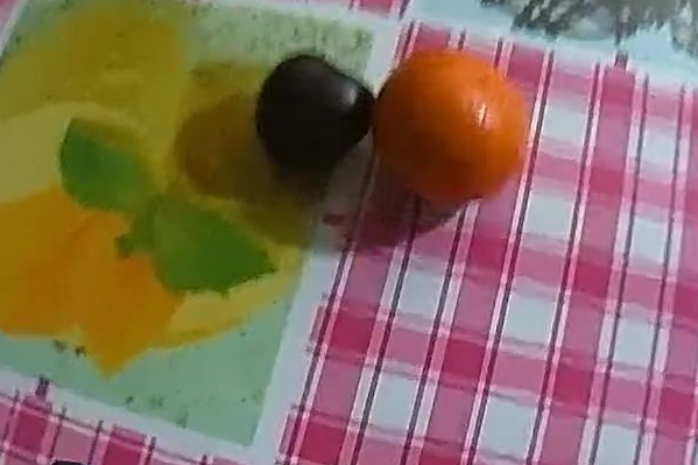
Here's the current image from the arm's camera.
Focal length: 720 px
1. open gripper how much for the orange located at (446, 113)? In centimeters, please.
The estimated width of the orange located at (446, 113) is 3.5 centimetres.
